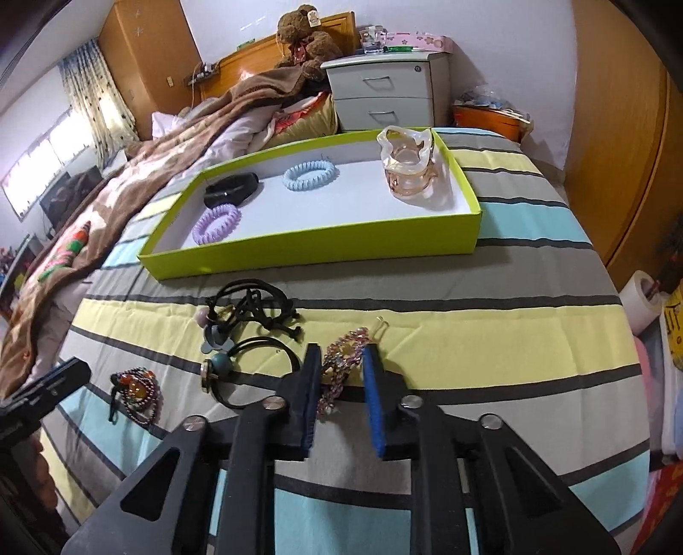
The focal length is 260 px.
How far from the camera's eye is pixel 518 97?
752 mm

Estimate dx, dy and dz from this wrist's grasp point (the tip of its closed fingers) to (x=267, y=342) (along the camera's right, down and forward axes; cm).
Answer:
(-4.4, -0.4, 2.0)

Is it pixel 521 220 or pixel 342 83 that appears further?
pixel 342 83

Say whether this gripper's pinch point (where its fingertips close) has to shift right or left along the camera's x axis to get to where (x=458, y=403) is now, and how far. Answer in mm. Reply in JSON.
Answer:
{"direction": "right", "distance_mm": 55}

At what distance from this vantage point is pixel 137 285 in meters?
0.219

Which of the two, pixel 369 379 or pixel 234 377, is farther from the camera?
pixel 234 377

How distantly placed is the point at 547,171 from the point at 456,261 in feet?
4.516

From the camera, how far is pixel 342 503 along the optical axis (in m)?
0.089

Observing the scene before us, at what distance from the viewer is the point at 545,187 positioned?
7.22 inches

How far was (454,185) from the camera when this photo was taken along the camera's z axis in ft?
0.590

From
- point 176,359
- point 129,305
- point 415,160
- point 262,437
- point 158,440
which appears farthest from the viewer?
point 129,305

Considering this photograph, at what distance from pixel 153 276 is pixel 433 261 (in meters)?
0.247

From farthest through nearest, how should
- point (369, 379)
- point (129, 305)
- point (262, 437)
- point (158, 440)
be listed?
point (129, 305) > point (158, 440) > point (369, 379) > point (262, 437)

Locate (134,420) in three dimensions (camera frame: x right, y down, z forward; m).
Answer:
(-0.149, 0.097, 0.128)

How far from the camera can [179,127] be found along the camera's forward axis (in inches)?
41.59

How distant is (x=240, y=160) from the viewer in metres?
0.267

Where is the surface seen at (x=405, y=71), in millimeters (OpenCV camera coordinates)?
(217, -706, 628)

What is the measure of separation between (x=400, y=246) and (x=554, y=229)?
13.3 centimetres

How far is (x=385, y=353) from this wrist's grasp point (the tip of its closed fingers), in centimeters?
2.2

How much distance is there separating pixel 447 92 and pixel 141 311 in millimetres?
1255

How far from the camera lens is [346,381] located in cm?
12.7

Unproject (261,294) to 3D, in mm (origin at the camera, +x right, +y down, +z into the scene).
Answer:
(-50, 5, 163)

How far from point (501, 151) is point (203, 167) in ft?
2.139

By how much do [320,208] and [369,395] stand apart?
16.8cm

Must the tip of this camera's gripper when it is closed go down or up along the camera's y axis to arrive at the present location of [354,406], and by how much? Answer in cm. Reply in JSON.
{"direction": "down", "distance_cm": 2.1}

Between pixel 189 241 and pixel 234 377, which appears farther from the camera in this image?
pixel 189 241

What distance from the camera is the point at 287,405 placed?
0.250ft
